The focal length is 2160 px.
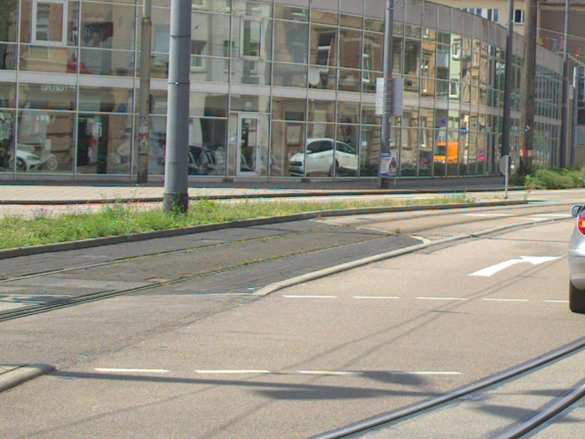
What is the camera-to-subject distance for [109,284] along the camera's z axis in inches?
806

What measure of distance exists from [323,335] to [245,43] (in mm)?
60647

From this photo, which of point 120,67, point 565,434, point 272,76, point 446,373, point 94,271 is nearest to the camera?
point 565,434

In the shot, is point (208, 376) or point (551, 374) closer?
point (208, 376)

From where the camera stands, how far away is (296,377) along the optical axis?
43.9 ft

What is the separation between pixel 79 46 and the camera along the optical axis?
6720cm

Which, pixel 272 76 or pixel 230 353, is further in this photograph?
pixel 272 76

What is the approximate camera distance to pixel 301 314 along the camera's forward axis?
58.7ft

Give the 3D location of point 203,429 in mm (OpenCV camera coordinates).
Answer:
(-461, 1077, 11217)

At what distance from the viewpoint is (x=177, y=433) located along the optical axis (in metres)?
11.0

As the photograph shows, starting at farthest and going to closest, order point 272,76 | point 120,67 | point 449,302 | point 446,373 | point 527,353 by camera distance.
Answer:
point 272,76 → point 120,67 → point 449,302 → point 527,353 → point 446,373

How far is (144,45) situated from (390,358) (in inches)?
2219

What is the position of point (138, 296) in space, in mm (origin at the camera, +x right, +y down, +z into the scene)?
(-1336, 670, 18877)

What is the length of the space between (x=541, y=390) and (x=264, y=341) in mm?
2786

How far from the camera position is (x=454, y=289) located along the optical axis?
69.6 ft

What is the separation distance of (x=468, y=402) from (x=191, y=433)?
2263mm

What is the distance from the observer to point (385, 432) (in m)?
11.4

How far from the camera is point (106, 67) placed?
222ft

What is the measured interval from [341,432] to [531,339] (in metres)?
5.58

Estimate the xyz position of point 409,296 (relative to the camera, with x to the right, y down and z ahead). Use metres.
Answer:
(1.08, 0.71, 19.94)

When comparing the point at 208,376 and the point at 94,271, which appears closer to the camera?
the point at 208,376

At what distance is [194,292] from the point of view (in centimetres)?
1943

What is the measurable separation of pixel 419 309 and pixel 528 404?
242 inches
